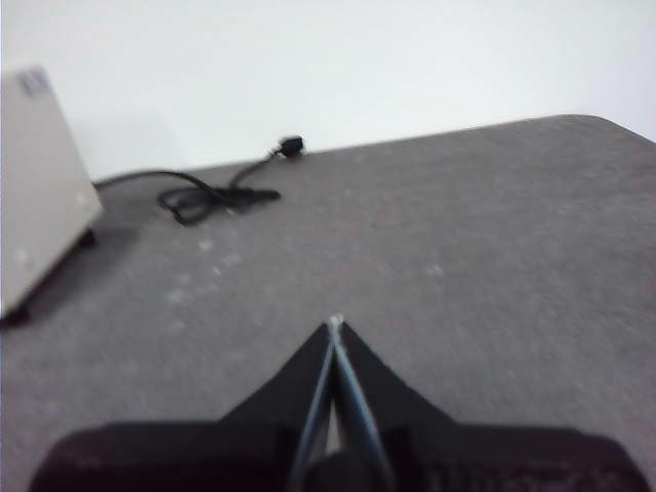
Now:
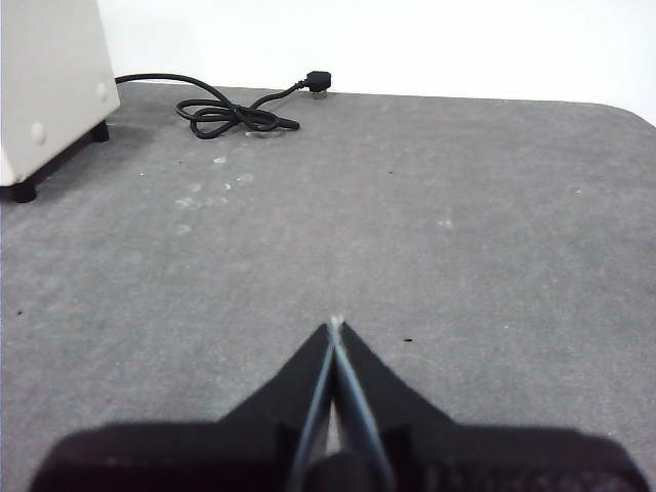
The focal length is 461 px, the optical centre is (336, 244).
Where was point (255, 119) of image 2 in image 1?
[234, 196]
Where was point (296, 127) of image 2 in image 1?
[276, 196]
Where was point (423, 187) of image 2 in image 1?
[407, 235]
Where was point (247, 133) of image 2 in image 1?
[229, 211]
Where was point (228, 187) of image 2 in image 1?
[216, 271]
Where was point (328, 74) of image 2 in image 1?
[298, 138]
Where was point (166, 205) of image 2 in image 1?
[158, 303]
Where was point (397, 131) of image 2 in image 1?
[373, 181]
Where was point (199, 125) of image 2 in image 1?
[181, 212]
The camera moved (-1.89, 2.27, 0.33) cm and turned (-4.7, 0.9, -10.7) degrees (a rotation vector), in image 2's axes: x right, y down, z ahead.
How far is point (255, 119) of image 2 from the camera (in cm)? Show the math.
In image 1: (234, 196)
Lens distortion: small
With the camera's turn undone = (234, 196) rotated by (4.7, -0.9, 10.7) degrees = (239, 138)
Shift in y = 138 - 119 = 19 px
Pixels from centre = 138 - 244 = -106 px
Depth = (focal length * move down - pixels from centre * move ahead) / shift = (461 * 2.27 - (-106) * 0.33) / 19 = (1046.47 - (-34.98)) / 19 = 1081.45 / 19 = 56.9 cm
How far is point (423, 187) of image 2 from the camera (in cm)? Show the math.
In image 1: (407, 235)
Lens distortion: small
With the camera's turn undone = (407, 235) rotated by (4.7, -0.9, 10.7) degrees = (404, 210)
Shift in y = 210 - 187 = 23 px
Pixels from centre = 210 - 244 = -34 px
Depth = (focal length * move down - pixels from centre * move ahead) / shift = (461 * 2.27 - (-34) * 0.33) / 23 = (1046.47 - (-11.22)) / 23 = 1057.69 / 23 = 46.0 cm
